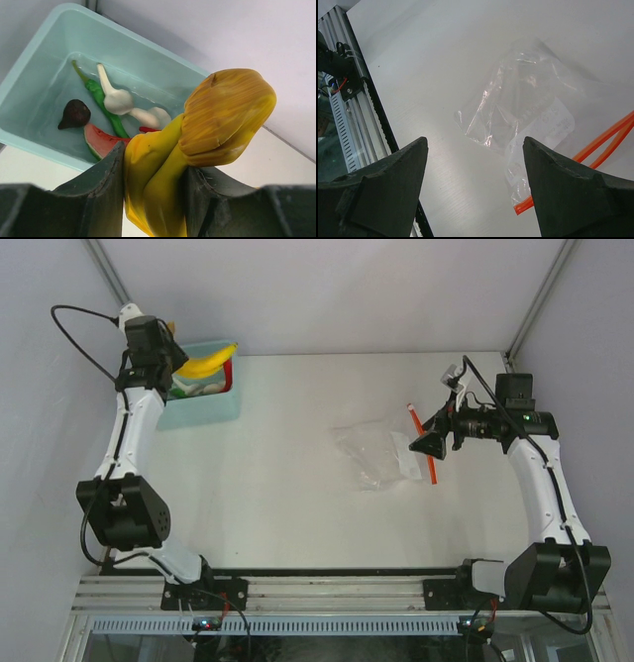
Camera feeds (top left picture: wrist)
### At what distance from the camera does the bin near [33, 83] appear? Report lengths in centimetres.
Estimated at 29.8 cm.

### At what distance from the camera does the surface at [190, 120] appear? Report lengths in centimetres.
Estimated at 9.8 cm.

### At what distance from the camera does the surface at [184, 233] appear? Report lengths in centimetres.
Estimated at 11.0 cm.

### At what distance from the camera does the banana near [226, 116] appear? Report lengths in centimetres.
Estimated at 8.6 cm.

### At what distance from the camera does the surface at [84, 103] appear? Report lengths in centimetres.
Estimated at 38.5 cm.

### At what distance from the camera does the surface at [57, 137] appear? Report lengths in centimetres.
Estimated at 37.9 cm.

